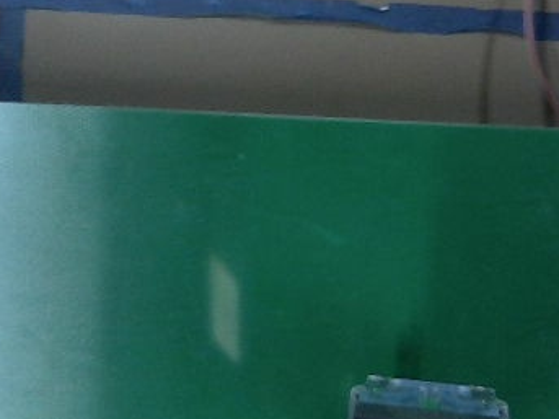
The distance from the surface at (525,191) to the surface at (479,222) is 1.5 centimeters.
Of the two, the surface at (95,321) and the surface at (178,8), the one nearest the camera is the surface at (95,321).
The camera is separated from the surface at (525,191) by 19.8 centimeters.
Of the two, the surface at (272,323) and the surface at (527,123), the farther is the surface at (527,123).
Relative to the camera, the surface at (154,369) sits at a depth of 20.8 centimeters.
